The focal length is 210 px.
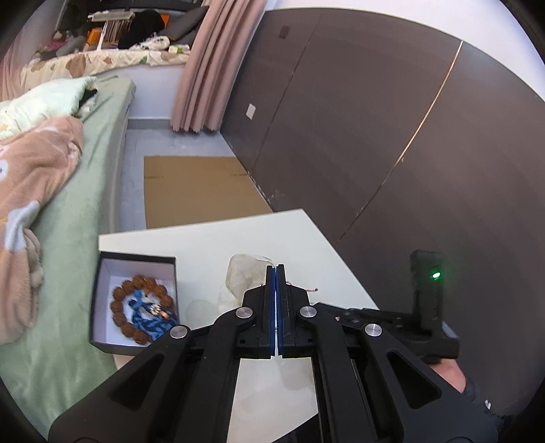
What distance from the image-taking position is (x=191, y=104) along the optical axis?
4.344ft

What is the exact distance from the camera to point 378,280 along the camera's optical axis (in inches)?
28.32

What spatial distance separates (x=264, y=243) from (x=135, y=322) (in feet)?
0.872

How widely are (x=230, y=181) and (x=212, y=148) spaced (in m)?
0.439

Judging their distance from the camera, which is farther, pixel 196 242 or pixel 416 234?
pixel 416 234

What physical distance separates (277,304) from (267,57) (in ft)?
4.991

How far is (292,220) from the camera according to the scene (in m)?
0.478

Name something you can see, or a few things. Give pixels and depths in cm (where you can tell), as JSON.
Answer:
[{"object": "black open box", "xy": [102, 290], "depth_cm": 18.6}, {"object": "dark panelled wall", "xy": [375, 136], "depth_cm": 68.0}, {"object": "sheer pale pouch", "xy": [245, 276]}, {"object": "green sheet", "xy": [78, 211]}, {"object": "brown bead bracelet", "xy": [143, 307]}, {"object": "white table", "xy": [211, 239], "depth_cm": 35.7}]

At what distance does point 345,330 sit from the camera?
7.2 centimetres

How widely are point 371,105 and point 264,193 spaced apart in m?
0.806

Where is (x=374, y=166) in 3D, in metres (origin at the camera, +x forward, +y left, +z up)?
(0.703, -0.380, 0.196)

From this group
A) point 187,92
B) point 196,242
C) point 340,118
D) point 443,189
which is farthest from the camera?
point 187,92

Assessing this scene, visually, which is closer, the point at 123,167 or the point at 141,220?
the point at 141,220

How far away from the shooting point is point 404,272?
633 mm

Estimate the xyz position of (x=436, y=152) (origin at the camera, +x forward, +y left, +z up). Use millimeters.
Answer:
(501, -529, 213)

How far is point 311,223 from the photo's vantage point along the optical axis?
0.494m

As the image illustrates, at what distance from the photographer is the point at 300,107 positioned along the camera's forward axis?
961mm

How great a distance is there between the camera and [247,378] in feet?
0.691
